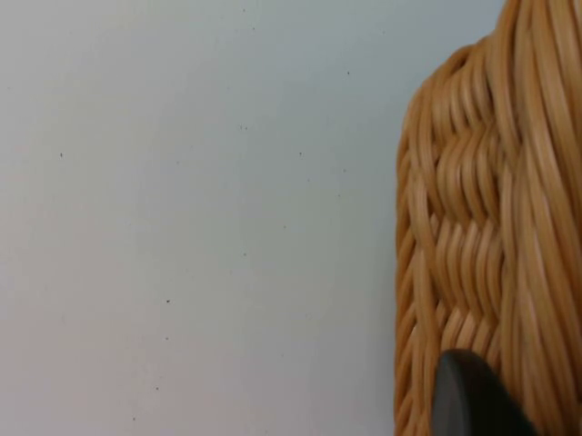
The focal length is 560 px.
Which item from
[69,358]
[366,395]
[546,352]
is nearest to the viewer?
[546,352]

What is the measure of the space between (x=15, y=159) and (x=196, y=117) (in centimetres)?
7.8

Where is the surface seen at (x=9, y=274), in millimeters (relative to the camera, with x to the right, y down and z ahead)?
(-101, 17, 199)

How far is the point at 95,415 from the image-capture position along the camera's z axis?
20.4 cm

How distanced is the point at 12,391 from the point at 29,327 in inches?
0.87

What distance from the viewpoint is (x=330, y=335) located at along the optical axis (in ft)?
0.870

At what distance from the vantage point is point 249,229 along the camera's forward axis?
0.834ft

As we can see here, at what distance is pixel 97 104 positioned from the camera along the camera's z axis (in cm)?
22.9

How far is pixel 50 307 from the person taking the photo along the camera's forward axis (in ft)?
0.668

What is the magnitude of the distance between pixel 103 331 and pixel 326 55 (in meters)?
0.183

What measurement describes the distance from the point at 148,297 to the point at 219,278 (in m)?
0.032

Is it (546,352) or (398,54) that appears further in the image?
(398,54)

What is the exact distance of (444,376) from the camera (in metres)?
0.112

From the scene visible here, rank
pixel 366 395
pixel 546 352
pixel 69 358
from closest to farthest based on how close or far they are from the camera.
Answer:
pixel 546 352
pixel 69 358
pixel 366 395

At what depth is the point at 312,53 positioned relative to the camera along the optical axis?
29.6cm

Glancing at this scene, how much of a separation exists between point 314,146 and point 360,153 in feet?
0.098

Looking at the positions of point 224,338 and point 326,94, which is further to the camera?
point 326,94

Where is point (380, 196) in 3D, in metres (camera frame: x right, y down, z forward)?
(0.046, -0.017, 0.301)

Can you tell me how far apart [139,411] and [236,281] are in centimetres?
6.5

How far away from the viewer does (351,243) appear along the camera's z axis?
0.284 meters

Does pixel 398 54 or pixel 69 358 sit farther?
pixel 398 54

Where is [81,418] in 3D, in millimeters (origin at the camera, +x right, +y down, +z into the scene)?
(-76, 68, 201)

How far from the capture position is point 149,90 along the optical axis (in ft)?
0.795
